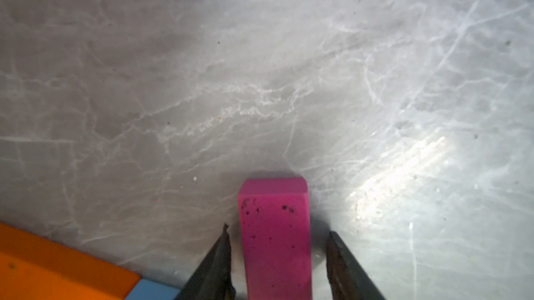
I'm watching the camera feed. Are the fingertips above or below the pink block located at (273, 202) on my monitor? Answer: The fingertips appear below the pink block located at (273, 202) in the image.
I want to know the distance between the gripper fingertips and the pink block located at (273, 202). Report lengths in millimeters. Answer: Close to 29 millimetres.
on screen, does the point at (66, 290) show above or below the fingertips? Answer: In the camera image, the point at (66, 290) is below the fingertips.
